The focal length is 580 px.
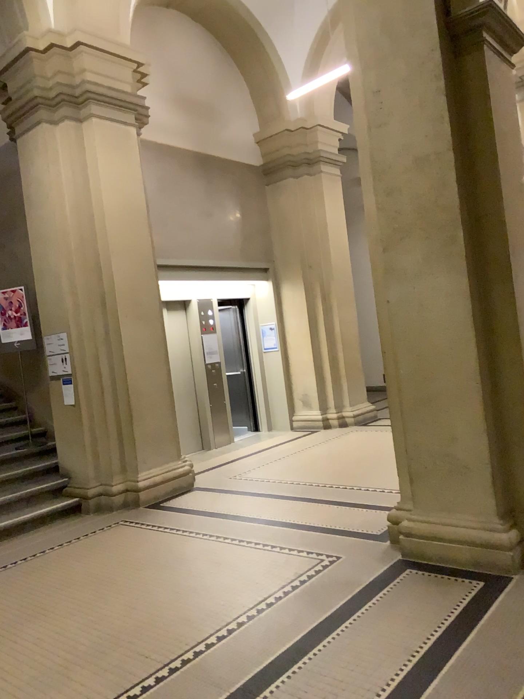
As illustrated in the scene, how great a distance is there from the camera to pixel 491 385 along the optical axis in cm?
343

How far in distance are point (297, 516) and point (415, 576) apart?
1.42 meters

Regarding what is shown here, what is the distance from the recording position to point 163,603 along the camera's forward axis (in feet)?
11.0

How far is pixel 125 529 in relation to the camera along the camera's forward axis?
15.9 feet

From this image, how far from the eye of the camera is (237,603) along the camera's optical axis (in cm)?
325

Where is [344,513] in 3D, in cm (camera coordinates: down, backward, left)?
(136, -460, -66)

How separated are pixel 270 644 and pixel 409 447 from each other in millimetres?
1524

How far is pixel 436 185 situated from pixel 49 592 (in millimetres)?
3507

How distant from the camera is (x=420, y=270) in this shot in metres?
3.54

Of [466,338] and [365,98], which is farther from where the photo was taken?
[365,98]

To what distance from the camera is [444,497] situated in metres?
3.55

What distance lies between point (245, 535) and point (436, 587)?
1.60 meters

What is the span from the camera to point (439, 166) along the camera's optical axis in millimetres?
3402

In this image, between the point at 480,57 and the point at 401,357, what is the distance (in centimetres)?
189

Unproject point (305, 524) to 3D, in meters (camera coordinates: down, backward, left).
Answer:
(1.39, -4.43, -0.34)

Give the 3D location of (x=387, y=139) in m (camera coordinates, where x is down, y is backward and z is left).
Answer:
(-1.26, -3.60, -0.79)

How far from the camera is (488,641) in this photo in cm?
259

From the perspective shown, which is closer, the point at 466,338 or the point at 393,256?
the point at 466,338

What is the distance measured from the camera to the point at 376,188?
368 centimetres

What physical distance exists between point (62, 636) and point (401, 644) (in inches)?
70.1
